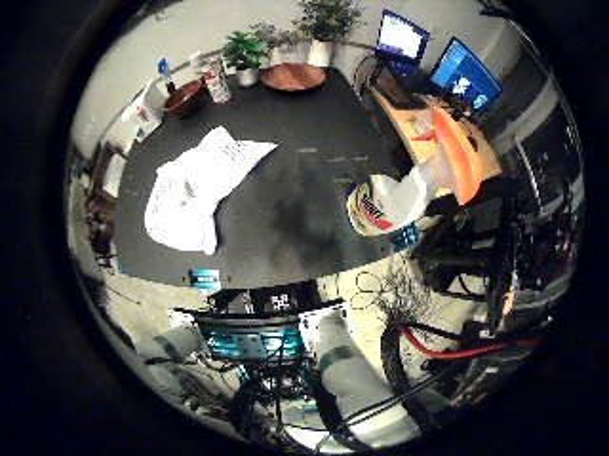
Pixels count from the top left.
Prompt: What's the distance from my viewpoint to the black table located at (305, 124)?
Response: 42.4 centimeters

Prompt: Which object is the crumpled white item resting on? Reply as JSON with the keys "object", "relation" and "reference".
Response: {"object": "crumpled white item", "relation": "on", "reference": "dark table"}

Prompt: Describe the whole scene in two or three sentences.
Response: A fisheye view shows a dark table with a crumpled white item and an open, labelled tub on it, with potted plants and wooden dishes along the far edge. To the right are two lit monitors and a wooden desk surface, along with an orange and white gripper. Robotic hardware and cables fill the lower part of the view.

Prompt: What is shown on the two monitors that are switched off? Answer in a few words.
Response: The monitors are actually switched on.

